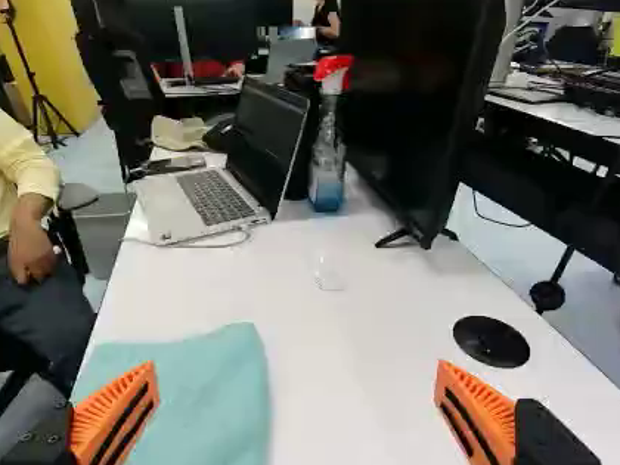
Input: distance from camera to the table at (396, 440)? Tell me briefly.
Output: Along the camera's viewing axis, the table at (396, 440) is 318 millimeters out.
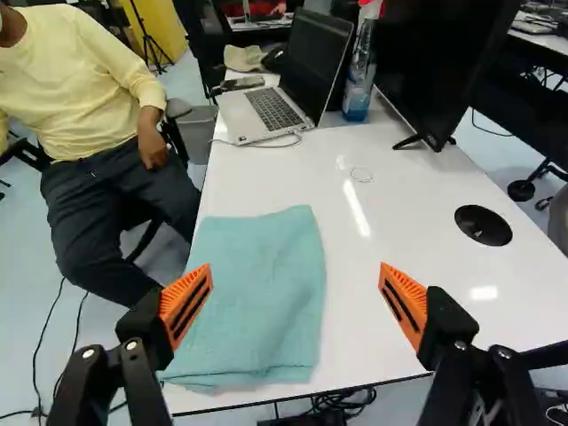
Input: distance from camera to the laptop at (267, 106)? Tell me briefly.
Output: Along the camera's viewing axis, the laptop at (267, 106) is 642 millimeters out.
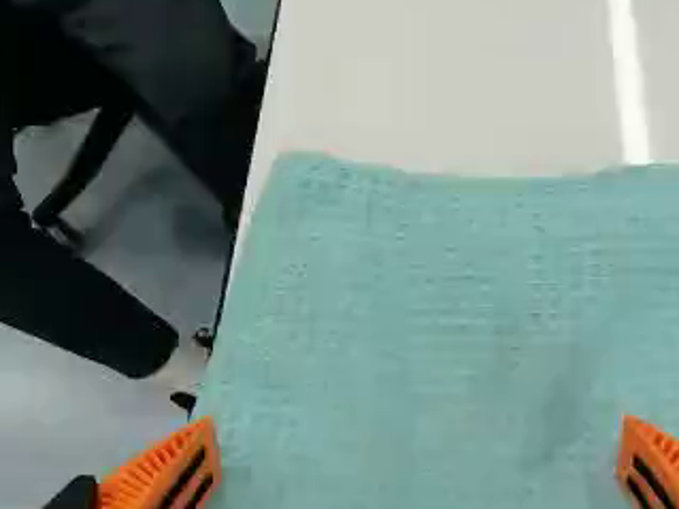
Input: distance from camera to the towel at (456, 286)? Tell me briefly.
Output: Along the camera's viewing axis, the towel at (456, 286) is 212 millimeters out.
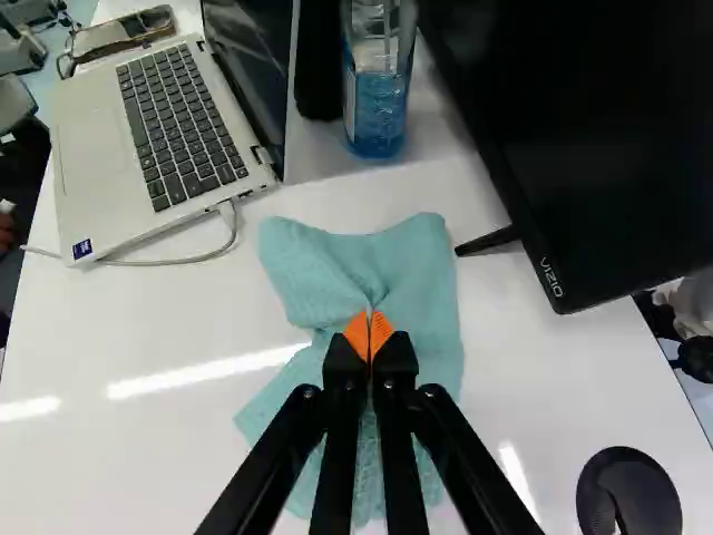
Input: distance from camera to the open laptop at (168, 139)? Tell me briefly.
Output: Along the camera's viewing axis, the open laptop at (168, 139) is 308 millimeters out.
